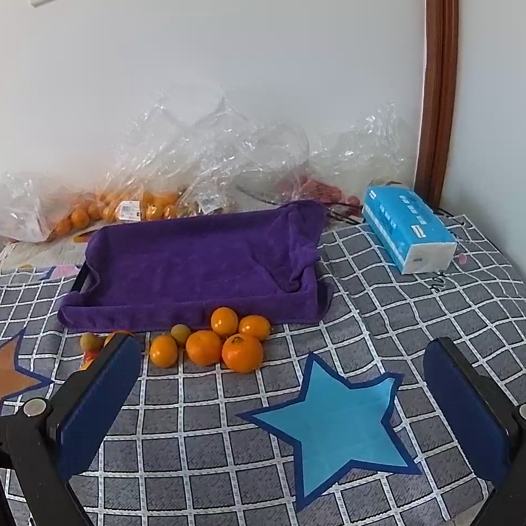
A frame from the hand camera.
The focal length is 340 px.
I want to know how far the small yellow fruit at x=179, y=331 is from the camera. 36 centimetres
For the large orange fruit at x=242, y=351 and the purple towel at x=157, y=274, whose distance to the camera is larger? the purple towel
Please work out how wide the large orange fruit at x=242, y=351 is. 4 centimetres
